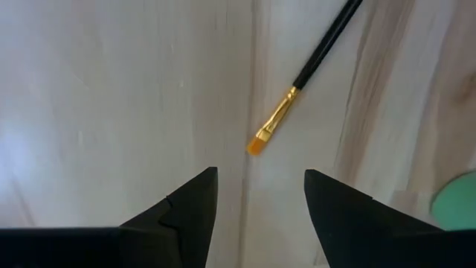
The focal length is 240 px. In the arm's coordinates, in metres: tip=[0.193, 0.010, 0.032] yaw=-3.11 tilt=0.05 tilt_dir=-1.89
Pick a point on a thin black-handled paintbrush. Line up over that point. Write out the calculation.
Thin black-handled paintbrush: pixel (263, 135)
Going straight down, the gripper lands at: (256, 148)
Error right in the image ≈ 0.004 m
Error up in the image ≈ 0.009 m
Image right, in the arm's axes = (cos(yaw), sin(yaw)) = (cos(-3.11), sin(-3.11)) = (-1.000, -0.032)
Image up, in the arm's axes = (-sin(yaw), cos(yaw)) = (0.032, -1.000)
Move = error right · image right + error up · image up = 0.004 · (-1.000, -0.032) + 0.009 · (0.032, -1.000) = (-0.004, -0.009) m
Goal = tip + move = (0.193, 0.010) + (-0.004, -0.009) = (0.189, 0.001) m
Distance to move = √((-0.004)² + (-0.009)²) = 0.010 m
Lined up before moving (within 0.02 m)? 0.010 < 0.02, so yes
